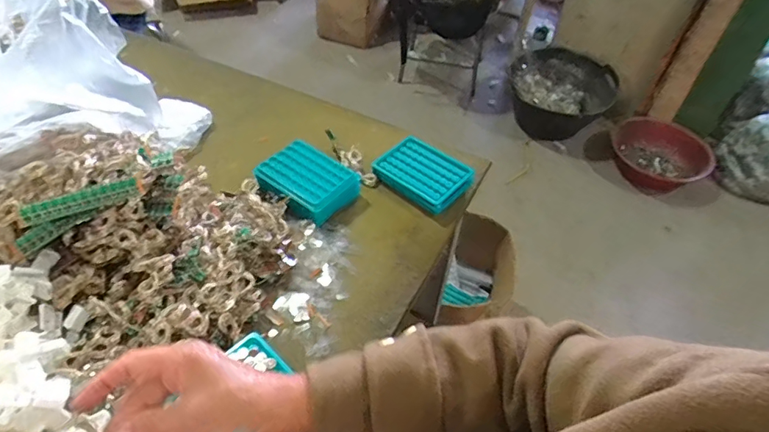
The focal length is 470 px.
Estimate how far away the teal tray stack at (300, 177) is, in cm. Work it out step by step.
Endpoints: (274, 153), (344, 208)
True span ≈ 13.1 cm
Span in pixels = √((344 − 274)² + (208 − 153)²) = 89 px
Distance = focal length × true span ÷ span in pixels = 470 × 13.1 ÷ 89 = 69.2 cm
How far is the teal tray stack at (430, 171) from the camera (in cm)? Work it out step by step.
Endpoints: (388, 150), (461, 197)
True span ≈ 13.3 cm
Span in pixels = √((461 − 388)² + (197 − 150)²) = 87 px
Distance = focal length × true span ÷ span in pixels = 470 × 13.3 ÷ 87 = 71.9 cm
